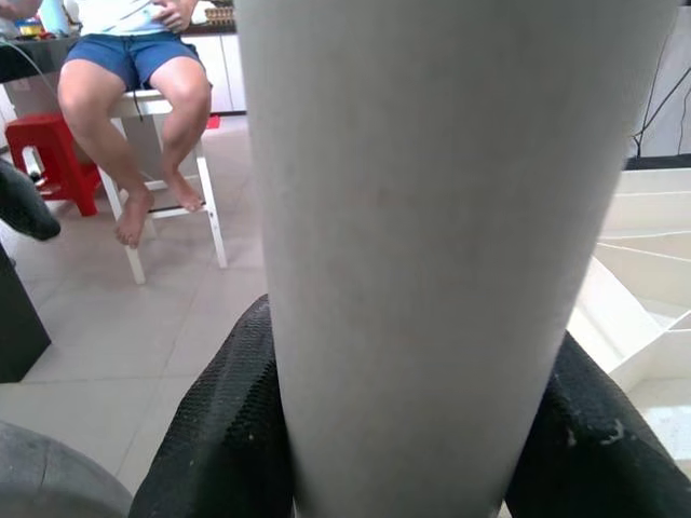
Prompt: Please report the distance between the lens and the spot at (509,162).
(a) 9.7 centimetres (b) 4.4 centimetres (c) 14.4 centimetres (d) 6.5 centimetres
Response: (b)

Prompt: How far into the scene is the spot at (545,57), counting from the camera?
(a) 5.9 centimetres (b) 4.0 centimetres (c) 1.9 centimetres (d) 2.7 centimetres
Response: (b)

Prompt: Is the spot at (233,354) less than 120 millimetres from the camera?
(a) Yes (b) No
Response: (a)

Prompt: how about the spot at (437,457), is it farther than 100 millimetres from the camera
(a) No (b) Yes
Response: (a)

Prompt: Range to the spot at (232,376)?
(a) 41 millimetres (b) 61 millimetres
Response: (b)

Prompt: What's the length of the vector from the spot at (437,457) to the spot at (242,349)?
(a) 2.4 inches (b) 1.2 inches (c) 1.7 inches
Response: (b)

